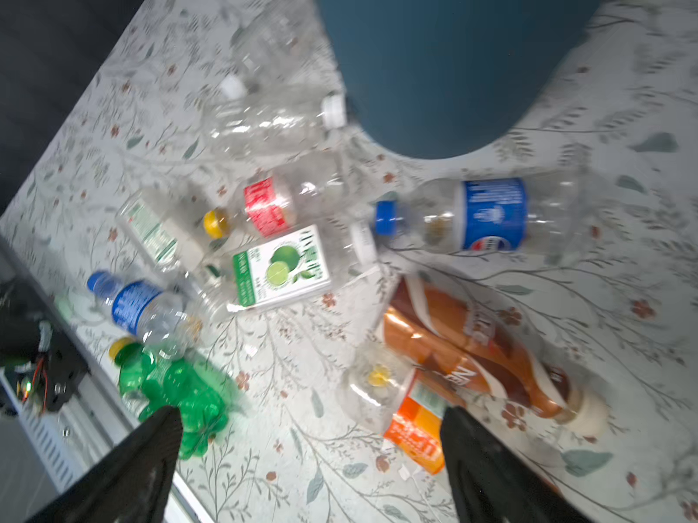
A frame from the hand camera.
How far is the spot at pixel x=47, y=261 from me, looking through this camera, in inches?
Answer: 15.2 inches
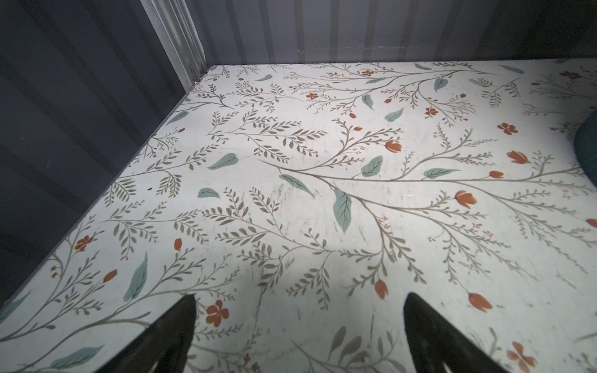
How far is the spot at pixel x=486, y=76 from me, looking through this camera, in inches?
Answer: 10.6 inches
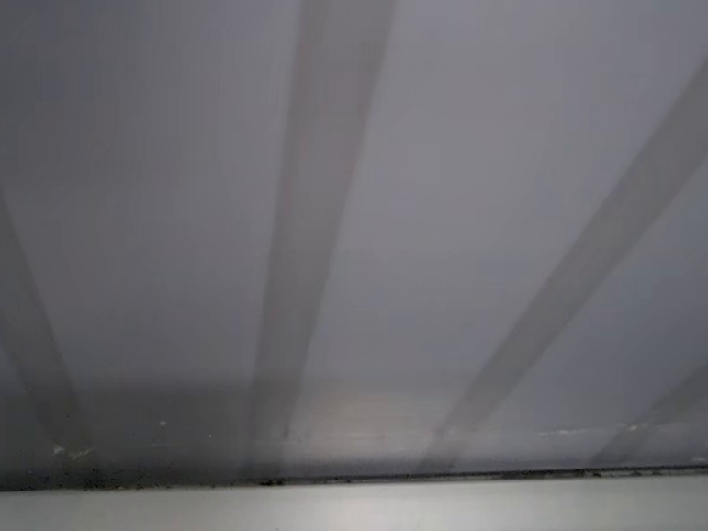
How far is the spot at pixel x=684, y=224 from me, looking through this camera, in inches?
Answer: 5.1 inches
